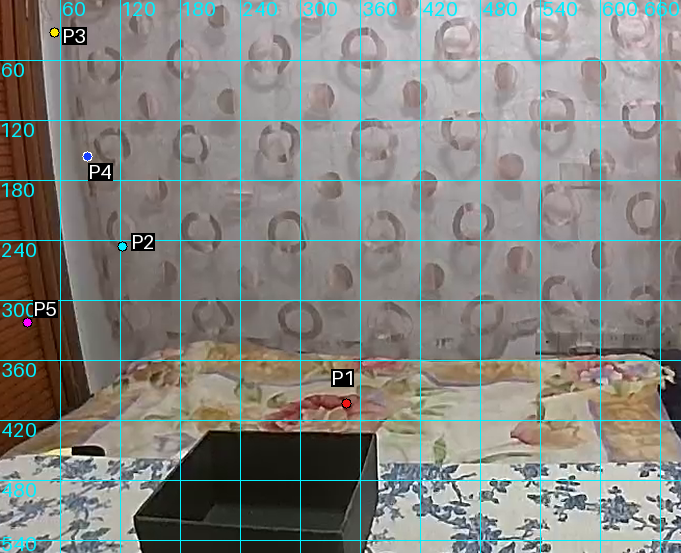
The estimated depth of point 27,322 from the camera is 4.4 feet.
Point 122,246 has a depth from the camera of 7.8 feet.
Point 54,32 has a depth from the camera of 7.4 feet.
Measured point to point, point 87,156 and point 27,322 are 3.8 feet apart.
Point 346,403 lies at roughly 4.5 feet from the camera.
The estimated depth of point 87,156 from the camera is 7.6 feet.
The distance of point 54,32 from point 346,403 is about 6.3 feet.
